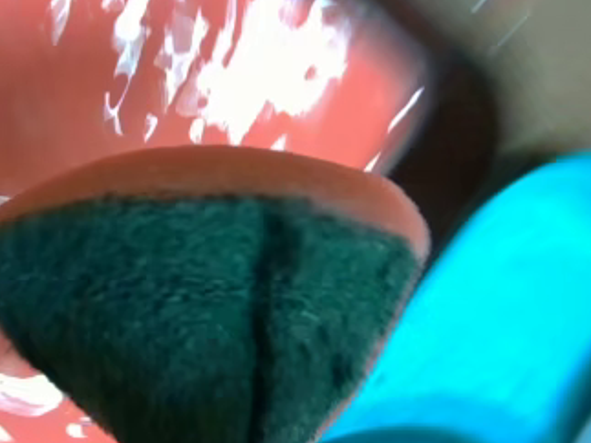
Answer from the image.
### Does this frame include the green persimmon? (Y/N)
N.

